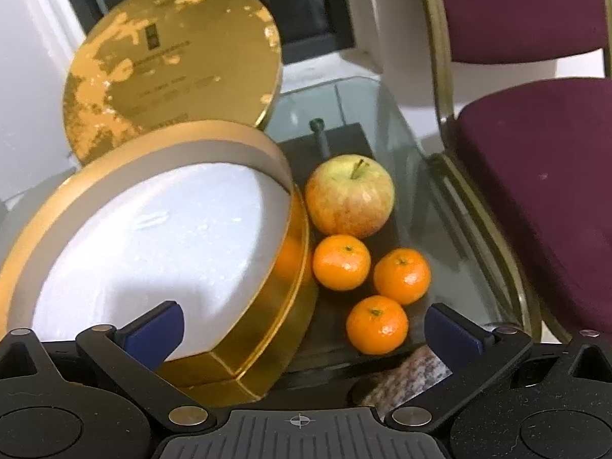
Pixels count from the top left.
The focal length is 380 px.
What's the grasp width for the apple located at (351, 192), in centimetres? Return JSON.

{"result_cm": 7.6}

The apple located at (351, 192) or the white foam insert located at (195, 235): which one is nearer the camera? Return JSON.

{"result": "apple"}

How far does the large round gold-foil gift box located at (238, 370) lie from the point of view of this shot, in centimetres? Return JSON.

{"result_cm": 22.8}

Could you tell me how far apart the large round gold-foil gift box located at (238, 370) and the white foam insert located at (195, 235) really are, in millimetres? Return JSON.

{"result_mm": 181}

